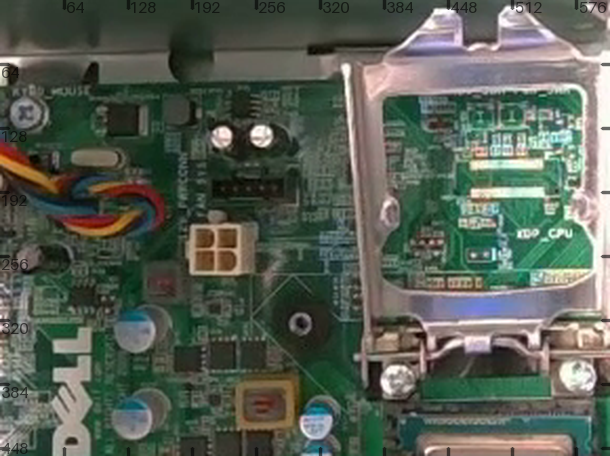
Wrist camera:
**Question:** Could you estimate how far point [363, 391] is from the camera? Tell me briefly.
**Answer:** Point [363, 391] sits 7 in from the camera.

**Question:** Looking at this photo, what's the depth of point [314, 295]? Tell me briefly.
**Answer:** Along the camera's viewing axis, point [314, 295] is 7 in out.

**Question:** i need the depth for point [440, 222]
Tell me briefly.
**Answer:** Relative to the camera, point [440, 222] sits at a depth of 7 in.

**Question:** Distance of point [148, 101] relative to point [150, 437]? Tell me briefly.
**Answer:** A string stretched from point [150, 437] to point [148, 101] would measure 3 in.

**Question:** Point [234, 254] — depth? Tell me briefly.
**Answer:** Relative to the camera, point [234, 254] sits at a depth of 7 in.

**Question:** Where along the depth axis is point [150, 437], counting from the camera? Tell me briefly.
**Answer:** Relative to the camera, point [150, 437] sits at a depth of 7 in.

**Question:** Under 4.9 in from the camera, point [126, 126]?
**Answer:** nope

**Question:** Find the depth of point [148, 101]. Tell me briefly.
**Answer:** The distance between the lens and point [148, 101] is 7 in.

